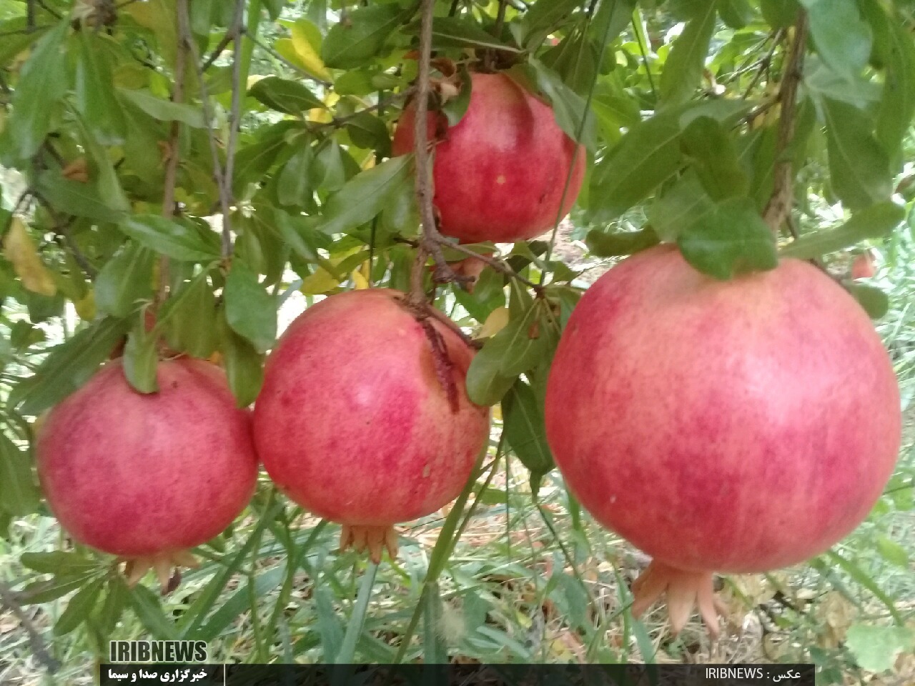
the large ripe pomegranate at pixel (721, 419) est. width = 10.0 cm
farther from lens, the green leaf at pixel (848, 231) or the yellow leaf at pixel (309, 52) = the yellow leaf
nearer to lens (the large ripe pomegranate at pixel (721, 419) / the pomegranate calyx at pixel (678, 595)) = the large ripe pomegranate
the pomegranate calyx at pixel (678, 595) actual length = 3.0 cm
